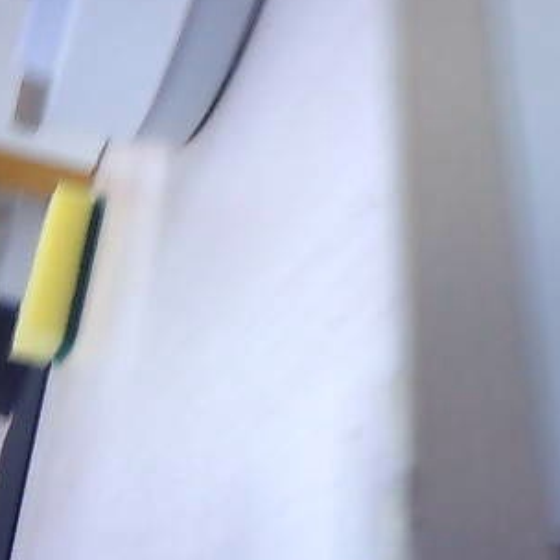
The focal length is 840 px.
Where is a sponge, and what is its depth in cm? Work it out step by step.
Position in the image: (58, 282)
Endpoints: (36, 366), (81, 187)
Apparent size = sqrt((81 - 36)^2 + (366 - 187)^2) = 185 px
True size ≈ 12.0 cm
Depth = focal length * true size / apparent size = 840 * 12.0 / 185 = 54.5 cm
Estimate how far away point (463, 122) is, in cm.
14.1
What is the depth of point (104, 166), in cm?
62.4
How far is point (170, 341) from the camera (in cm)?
26.4
